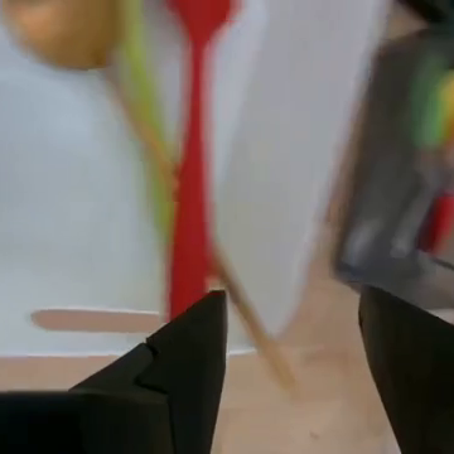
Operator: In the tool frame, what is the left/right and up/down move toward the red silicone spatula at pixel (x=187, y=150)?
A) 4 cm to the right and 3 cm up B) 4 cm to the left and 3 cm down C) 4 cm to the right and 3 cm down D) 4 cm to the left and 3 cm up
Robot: D) 4 cm to the left and 3 cm up
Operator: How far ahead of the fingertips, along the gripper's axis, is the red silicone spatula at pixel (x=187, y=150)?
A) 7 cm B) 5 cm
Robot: A) 7 cm
